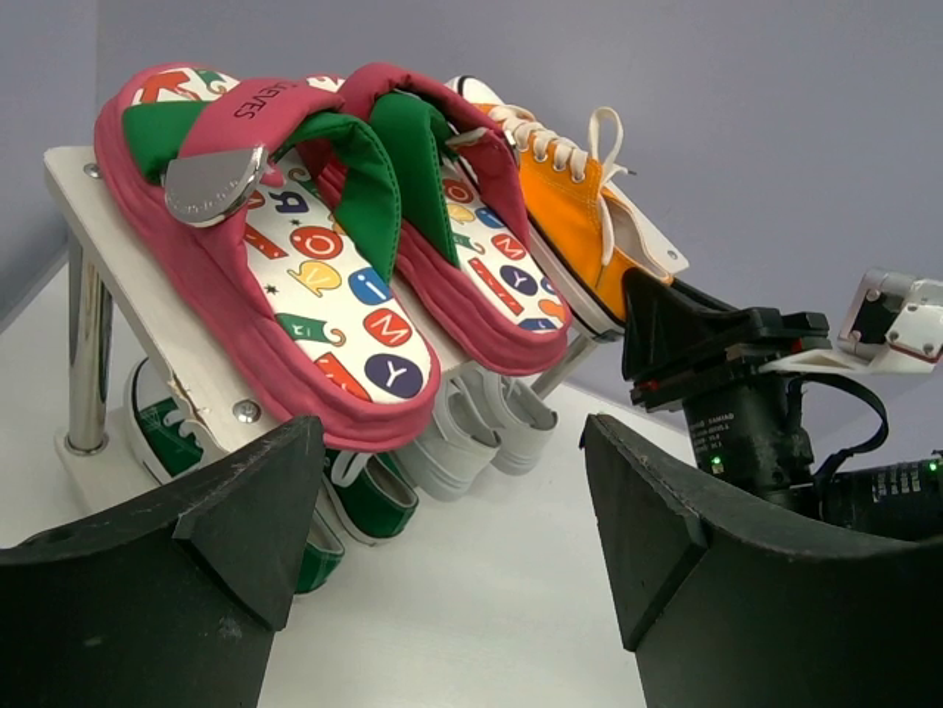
Does the flip-flop seen at (286,286) lie left or right of the jaws?
left
fingertips to the flip-flop seen at (286,286), forward component along the approach axis only in millimeters? Digits only.
102
How far does the hand have to reach forward to get level with the green sneaker seen at (374,502) in millimeters? Digits only.
141
